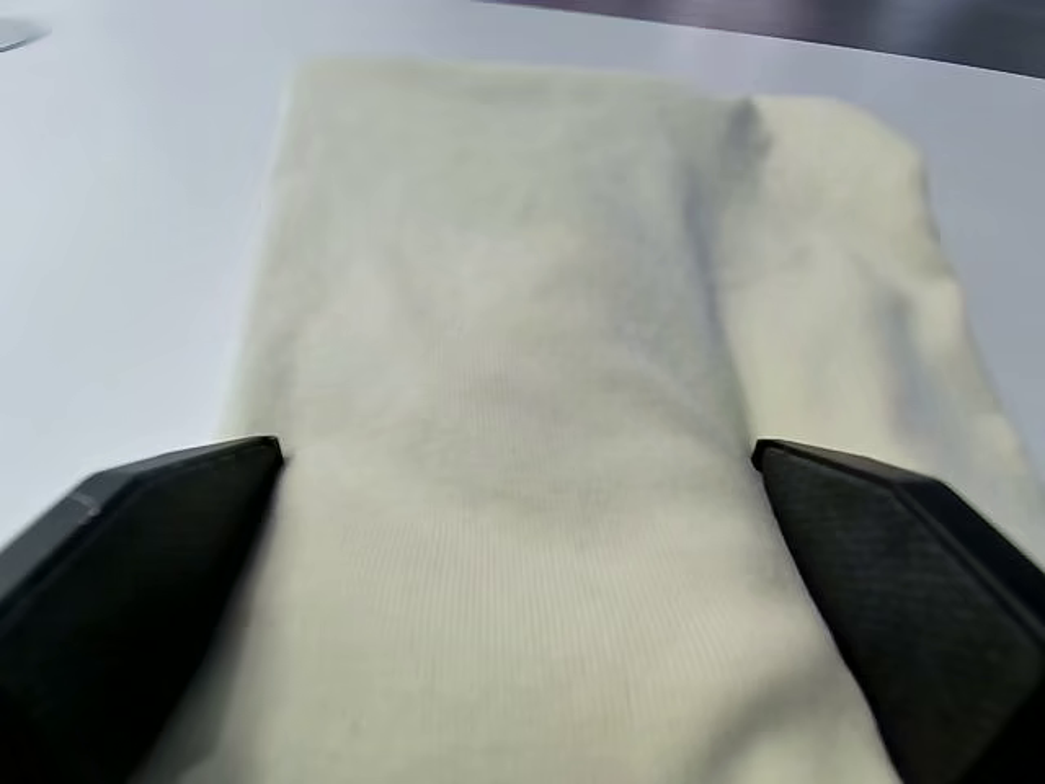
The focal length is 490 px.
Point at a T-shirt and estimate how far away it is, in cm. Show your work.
Position in the image: (506, 329)
Edges: (240, 422), (1008, 422)
Size in the image = 1008 − 240 = 768 px
Actual size ≈ 17.6 cm
Depth = focal length × actual size ÷ size in the image = 490 × 17.6 ÷ 768 = 11.2 cm
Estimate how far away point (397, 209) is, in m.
0.131
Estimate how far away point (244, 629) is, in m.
0.076
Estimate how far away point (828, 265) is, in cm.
14.0
